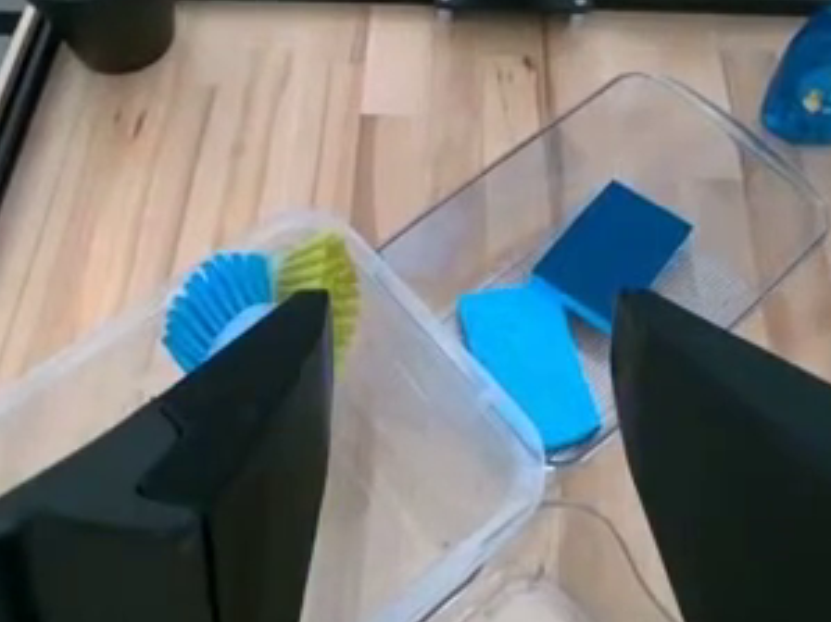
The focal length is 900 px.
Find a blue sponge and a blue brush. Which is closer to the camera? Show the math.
Blue sponge: pixel (515, 323), depth ~ 55.4 cm
Blue brush: pixel (226, 295), depth ~ 40.9 cm
Depths: 40.9 < 55.4
Closer to the camera: blue brush
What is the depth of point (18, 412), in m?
0.400
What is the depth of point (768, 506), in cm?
7.0
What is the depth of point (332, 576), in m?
0.494
